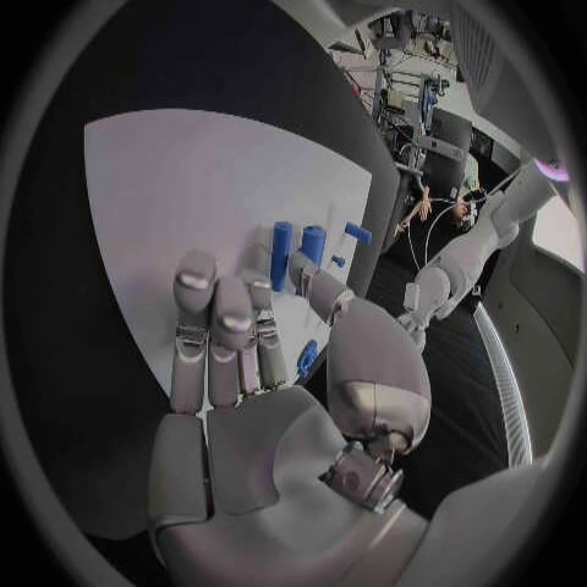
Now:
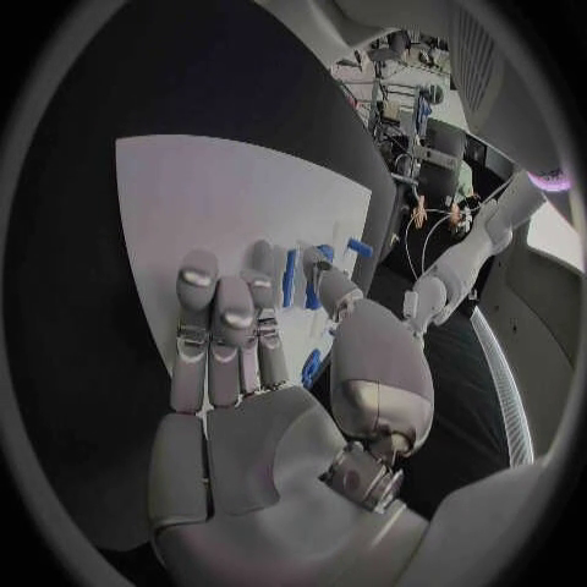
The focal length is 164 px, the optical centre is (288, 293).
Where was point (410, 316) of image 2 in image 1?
[411, 309]
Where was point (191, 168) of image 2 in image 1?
[162, 143]
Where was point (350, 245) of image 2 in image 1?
[348, 230]
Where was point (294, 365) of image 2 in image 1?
[291, 358]
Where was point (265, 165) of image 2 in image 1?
[248, 138]
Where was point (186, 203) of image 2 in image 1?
[158, 181]
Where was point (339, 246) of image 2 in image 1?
[336, 230]
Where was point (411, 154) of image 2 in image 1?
[416, 144]
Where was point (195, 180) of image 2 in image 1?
[167, 156]
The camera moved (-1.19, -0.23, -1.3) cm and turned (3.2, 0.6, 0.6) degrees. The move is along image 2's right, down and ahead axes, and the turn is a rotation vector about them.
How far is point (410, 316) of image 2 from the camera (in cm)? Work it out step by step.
Same point in image 1: (411, 309)
Lens distortion: too large to triangulate
Depth by eye ≈ 33.5 cm
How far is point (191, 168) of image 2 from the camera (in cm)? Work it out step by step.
Same point in image 1: (162, 143)
Lens distortion: too large to triangulate
Depth by eye ≈ 7.0 cm
